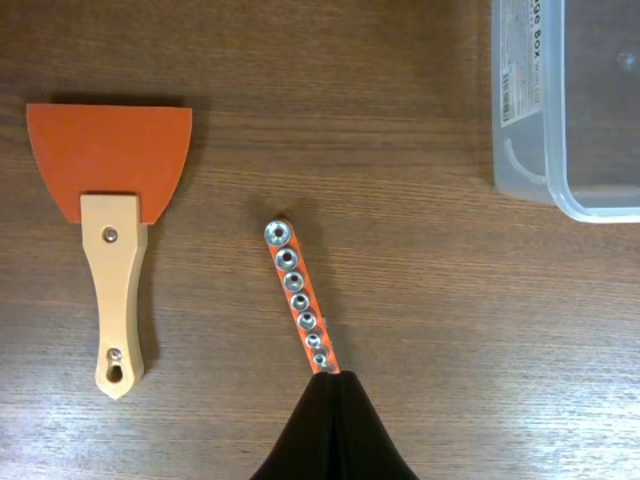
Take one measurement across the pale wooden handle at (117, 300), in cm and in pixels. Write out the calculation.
True size: about 12.6 cm
Edge pixels: (112, 194), (123, 394)
Size in pixels = sqrt((123 - 112)^2 + (394 - 194)^2) = 200 px
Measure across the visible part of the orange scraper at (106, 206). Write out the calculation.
True size: about 17.6 cm
Edge pixels: (102, 389), (109, 105)
Size in pixels = sqrt((109 - 102)^2 + (389 - 105)^2) = 284 px
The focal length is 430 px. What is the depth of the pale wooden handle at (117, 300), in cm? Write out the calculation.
Depth = focal length * true size / size in pixels = 430 * 12.6 / 200 = 27.1 cm
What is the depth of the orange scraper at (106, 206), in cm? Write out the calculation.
Depth = focal length * true size / size in pixels = 430 * 17.6 / 284 = 26.6 cm
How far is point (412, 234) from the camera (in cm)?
28.1
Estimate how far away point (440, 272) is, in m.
0.284
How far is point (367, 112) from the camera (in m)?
0.272
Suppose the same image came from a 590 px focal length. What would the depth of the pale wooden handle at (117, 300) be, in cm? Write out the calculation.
Depth = focal length * true size / size in pixels = 590 * 12.6 / 200 = 37.2 cm
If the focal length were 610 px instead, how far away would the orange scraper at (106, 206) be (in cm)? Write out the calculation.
Depth = focal length * true size / size in pixels = 610 * 17.6 / 284 = 37.8 cm
